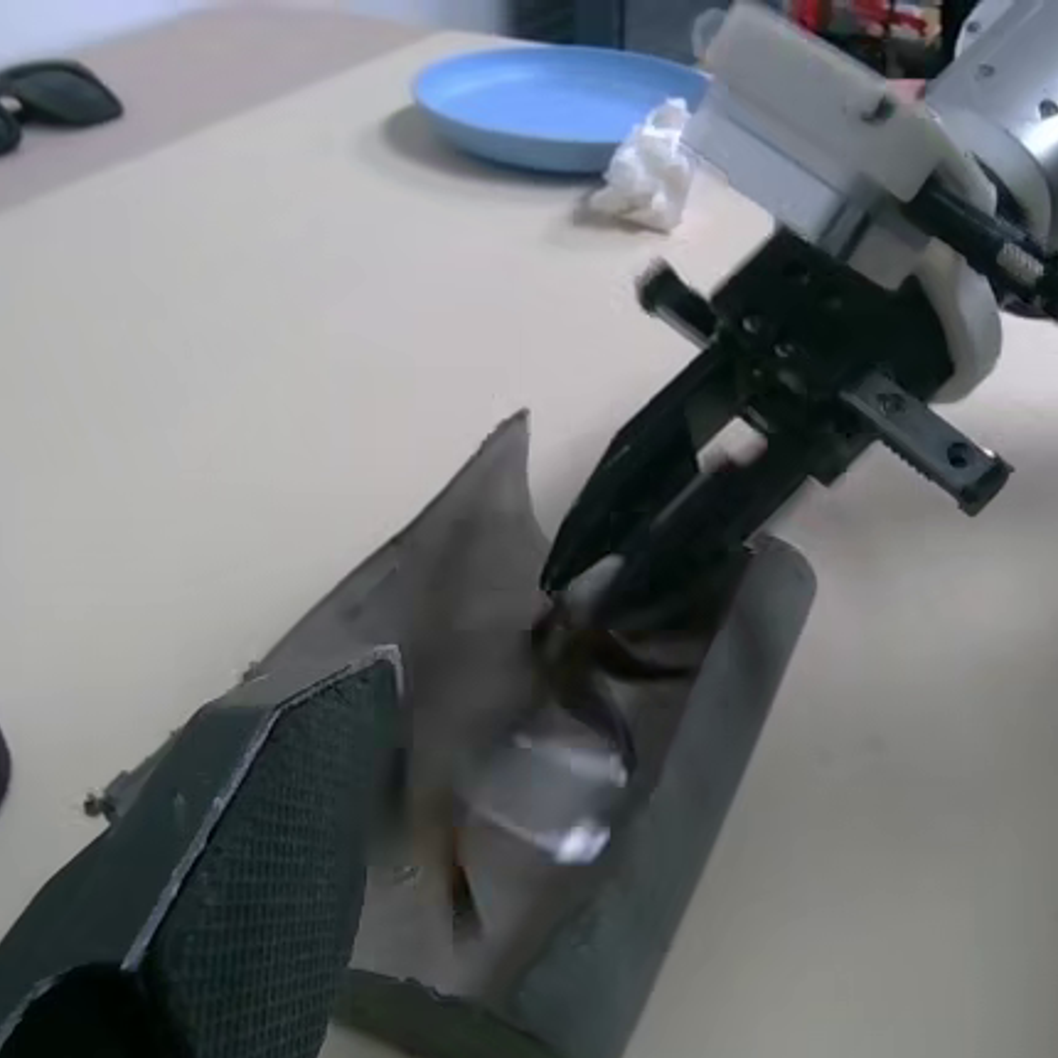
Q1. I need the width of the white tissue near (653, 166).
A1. About 38 mm across.

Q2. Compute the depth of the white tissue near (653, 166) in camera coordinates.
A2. Roughly 486 mm from the viewpoint.

